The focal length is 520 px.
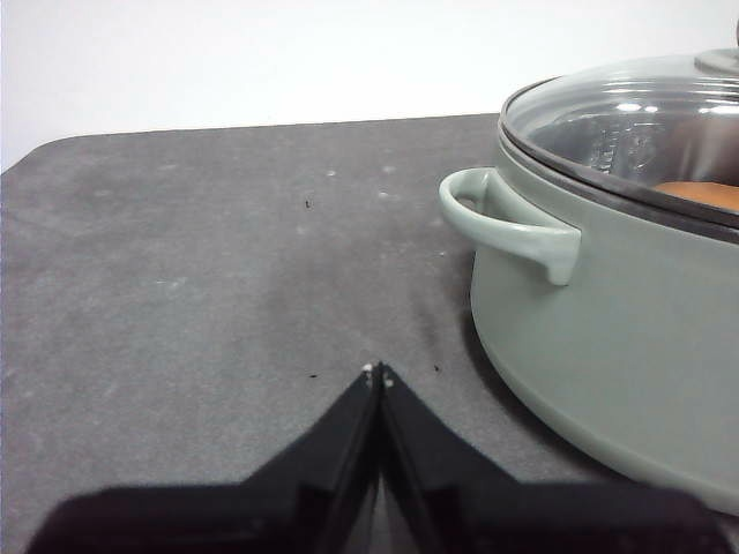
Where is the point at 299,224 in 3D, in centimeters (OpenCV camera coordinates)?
(-7.1, -4.8, 47.5)

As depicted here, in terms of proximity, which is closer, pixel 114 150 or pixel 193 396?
pixel 193 396

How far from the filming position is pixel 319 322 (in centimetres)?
35.2

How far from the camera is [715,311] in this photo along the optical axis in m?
0.17

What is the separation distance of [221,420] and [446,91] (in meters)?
0.62

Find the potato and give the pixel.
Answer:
[699,194]

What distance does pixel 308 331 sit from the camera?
34.3cm

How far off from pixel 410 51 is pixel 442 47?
0.150 feet

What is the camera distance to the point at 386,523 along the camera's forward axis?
0.23m

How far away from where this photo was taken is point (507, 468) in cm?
25.1

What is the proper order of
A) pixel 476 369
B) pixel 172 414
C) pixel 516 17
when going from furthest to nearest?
pixel 516 17 → pixel 476 369 → pixel 172 414

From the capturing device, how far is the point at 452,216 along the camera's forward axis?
0.23 m

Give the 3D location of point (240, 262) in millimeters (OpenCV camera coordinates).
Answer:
(-110, -12, 421)

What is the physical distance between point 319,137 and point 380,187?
18.7 cm

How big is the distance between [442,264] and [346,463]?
1.094 feet

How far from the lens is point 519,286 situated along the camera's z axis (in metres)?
0.24

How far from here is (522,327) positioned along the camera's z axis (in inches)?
9.43

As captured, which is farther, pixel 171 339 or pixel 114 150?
pixel 114 150
